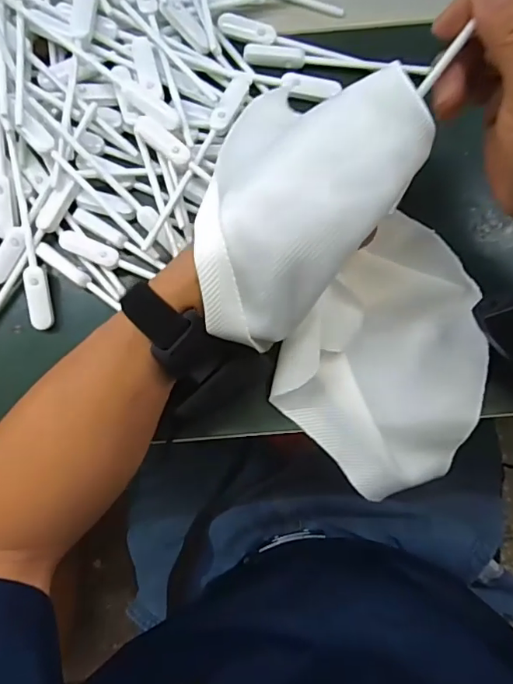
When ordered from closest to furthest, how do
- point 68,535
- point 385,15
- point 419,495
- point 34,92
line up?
point 68,535
point 34,92
point 385,15
point 419,495

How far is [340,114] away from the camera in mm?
257

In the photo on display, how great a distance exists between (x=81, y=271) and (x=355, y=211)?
202 mm

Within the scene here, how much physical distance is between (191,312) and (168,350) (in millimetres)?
25

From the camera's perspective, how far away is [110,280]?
36.2 centimetres

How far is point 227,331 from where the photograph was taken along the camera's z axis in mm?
280

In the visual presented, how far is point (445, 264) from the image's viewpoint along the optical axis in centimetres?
35.1

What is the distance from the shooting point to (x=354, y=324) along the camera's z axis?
338 millimetres

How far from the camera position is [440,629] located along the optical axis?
0.282 meters

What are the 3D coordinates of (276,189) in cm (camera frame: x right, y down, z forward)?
(1.0, -8.0, 26.1)

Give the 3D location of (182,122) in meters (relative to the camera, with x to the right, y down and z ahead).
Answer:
(-0.051, -0.152, 0.346)

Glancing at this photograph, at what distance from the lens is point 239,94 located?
355mm

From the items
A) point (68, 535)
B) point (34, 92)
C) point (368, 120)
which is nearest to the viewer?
point (368, 120)

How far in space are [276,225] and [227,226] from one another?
0.084 ft

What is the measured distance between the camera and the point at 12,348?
14.39 inches

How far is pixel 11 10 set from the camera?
34.0 cm

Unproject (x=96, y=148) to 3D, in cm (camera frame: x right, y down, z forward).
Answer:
(-11.6, -14.1, 36.4)

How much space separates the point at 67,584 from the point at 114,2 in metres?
1.028

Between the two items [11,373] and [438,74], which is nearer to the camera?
[438,74]

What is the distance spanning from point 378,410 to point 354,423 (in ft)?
0.063

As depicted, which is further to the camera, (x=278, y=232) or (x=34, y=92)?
(x=34, y=92)

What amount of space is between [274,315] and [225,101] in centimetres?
17.3
